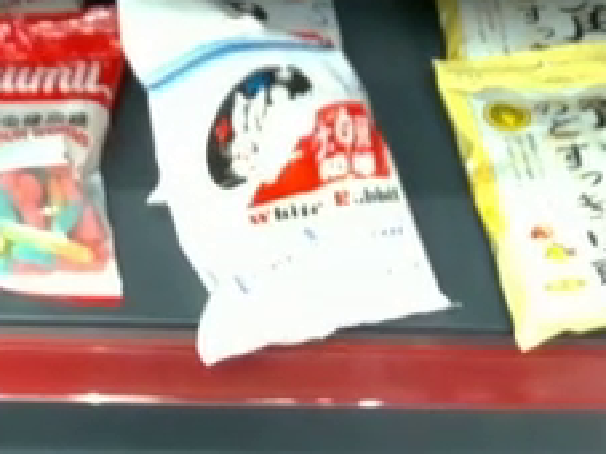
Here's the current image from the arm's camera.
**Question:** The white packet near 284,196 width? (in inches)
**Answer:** 4 inches

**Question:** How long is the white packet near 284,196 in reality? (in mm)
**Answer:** 177 millimeters

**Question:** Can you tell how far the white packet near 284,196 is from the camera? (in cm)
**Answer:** 45 centimeters

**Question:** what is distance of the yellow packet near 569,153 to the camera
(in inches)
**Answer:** 19 inches

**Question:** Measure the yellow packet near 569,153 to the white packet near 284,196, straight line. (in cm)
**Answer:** 17 centimeters

